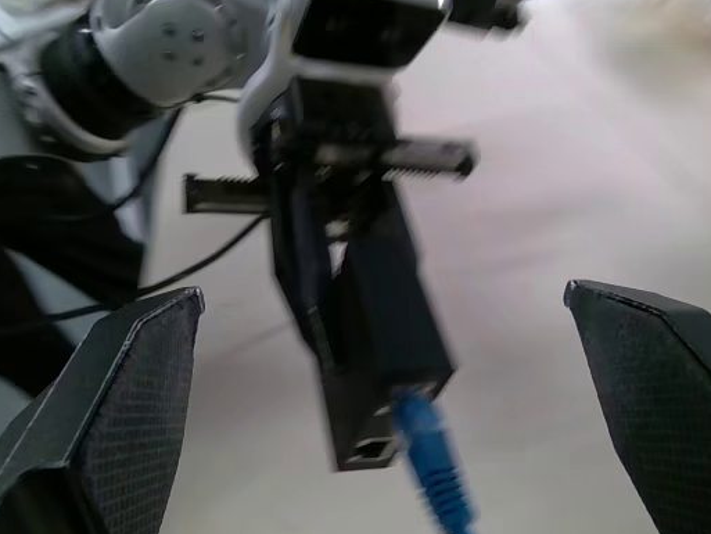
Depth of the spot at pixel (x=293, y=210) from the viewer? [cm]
Looks like 16.7 cm.
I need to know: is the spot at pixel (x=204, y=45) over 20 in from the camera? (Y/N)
N
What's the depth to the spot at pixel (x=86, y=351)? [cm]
The camera is 7.1 cm from the spot at pixel (x=86, y=351).
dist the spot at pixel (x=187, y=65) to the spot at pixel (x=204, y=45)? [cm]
I get 1.3 cm.
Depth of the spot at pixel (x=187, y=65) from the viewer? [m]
Roughly 0.233 m.
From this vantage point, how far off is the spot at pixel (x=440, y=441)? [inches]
Roughly 4.5 in from the viewpoint.
